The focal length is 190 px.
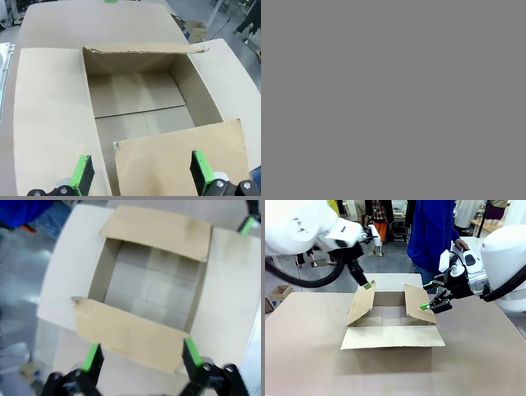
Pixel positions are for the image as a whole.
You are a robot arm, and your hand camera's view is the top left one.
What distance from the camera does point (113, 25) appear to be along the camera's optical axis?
61.5 centimetres

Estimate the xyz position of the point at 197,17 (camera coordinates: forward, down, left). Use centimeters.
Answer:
(269.3, -132.4, -107.7)

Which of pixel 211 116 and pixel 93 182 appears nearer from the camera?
pixel 93 182

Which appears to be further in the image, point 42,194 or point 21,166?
point 21,166

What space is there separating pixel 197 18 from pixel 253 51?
1.09 meters

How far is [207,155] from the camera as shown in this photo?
0.862 feet

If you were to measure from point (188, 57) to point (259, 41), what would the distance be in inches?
135.26

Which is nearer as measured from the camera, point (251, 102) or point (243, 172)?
point (243, 172)

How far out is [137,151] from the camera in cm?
24.2

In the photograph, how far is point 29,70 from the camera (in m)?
0.30

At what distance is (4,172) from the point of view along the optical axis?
0.30 metres

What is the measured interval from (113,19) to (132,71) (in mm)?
274

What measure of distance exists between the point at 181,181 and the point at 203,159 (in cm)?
14.8

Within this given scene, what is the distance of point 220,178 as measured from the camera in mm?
95

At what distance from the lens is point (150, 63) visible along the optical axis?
0.48 meters

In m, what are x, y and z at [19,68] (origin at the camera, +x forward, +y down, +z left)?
(0.294, -0.055, 0.202)

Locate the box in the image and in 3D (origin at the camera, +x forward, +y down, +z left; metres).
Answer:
[133,94], at (0.454, -0.008, -0.008)

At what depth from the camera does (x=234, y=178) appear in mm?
263
